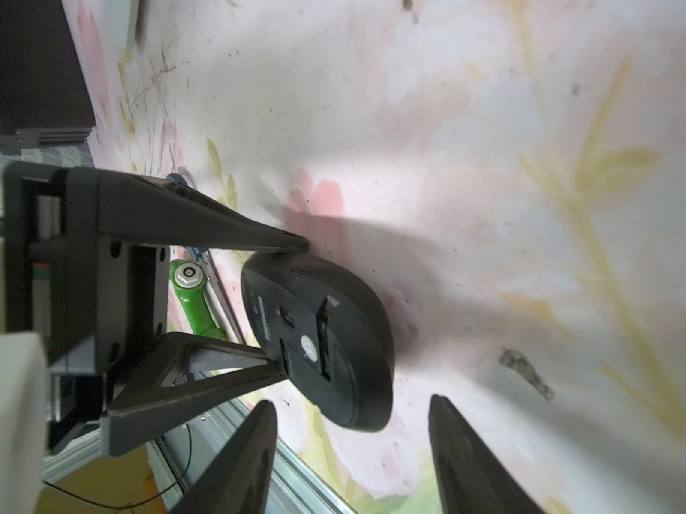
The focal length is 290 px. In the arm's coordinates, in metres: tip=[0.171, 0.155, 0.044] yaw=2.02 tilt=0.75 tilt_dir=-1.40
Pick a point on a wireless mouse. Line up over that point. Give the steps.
Wireless mouse: pixel (352, 329)
Going straight down, the gripper lands at: (371, 396)
Offset right in the picture ≈ -0.007 m
Offset up in the picture ≈ 0.023 m
Picture right, in the arm's axes = (cos(yaw), sin(yaw)) = (cos(2.02), sin(2.02)) = (-0.434, 0.901)
Picture up, in the arm's axes = (-sin(yaw), cos(yaw)) = (-0.901, -0.434)
Move = offset right × picture right + offset up × picture up = -0.007 × (-0.434, 0.901) + 0.023 × (-0.901, -0.434) = (-0.018, -0.016) m
Target = tip + move = (0.171, 0.155) + (-0.018, -0.016) = (0.153, 0.139) m
Distance to move = √((-0.018)² + (-0.016)²) = 0.024 m
Already lined up (within 0.02 m)? 0.024 ≥ 0.02, so no
